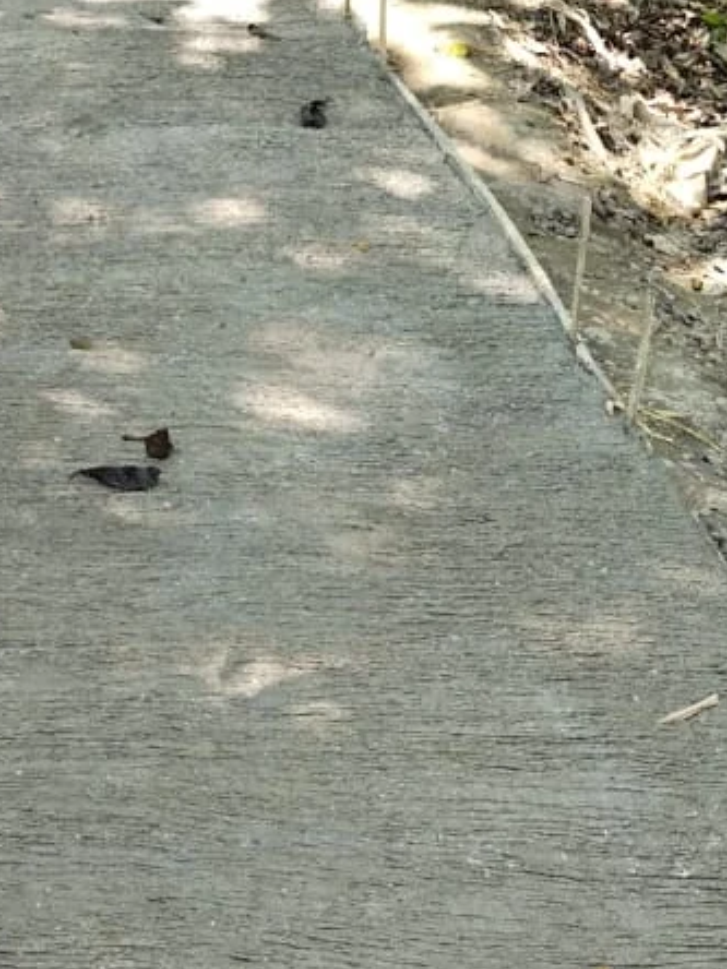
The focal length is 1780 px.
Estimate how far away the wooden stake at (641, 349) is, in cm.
448.0
